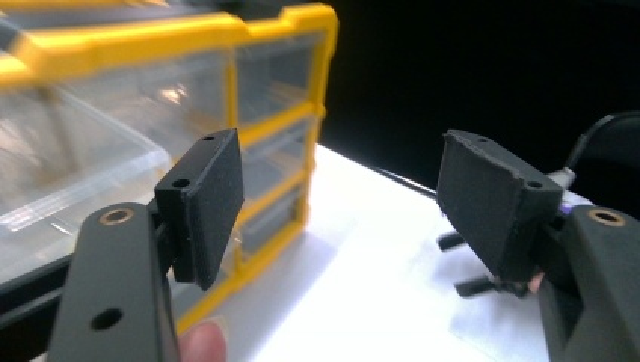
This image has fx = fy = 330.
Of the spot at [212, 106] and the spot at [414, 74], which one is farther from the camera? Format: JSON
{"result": "spot at [414, 74]"}
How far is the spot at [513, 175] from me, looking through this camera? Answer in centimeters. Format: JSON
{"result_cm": 8.3}
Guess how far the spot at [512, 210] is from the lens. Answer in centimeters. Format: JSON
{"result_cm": 8.3}
